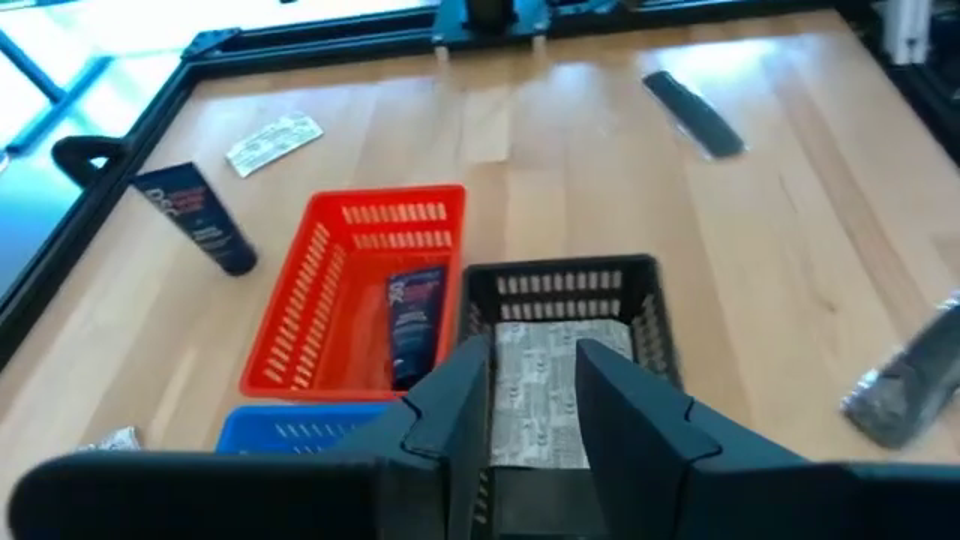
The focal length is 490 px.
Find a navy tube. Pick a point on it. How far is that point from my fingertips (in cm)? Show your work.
Where the fingertips would meet: pixel (529, 359), depth ≈ 11.0 cm
Navy tube: pixel (177, 192), depth ≈ 32.9 cm
Ahead = object depth - fingertip depth = 32.9 - 11.0 = 21.9 cm
Right of the fingertips ≈ -22.0 cm
Down from the fingertips ≈ -7.5 cm
Total distance = √(ahead² + right² + down²) = √(21.9² + (-22.0)² + (-7.5)²) = 31.9 cm
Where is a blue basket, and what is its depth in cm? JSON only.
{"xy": [264, 428], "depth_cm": 26.0}
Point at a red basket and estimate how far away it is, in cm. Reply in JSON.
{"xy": [378, 233], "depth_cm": 36.5}
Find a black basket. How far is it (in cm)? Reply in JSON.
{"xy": [597, 287], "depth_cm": 29.7}
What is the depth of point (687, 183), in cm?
38.1
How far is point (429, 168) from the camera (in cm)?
43.5
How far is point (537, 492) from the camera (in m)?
0.262
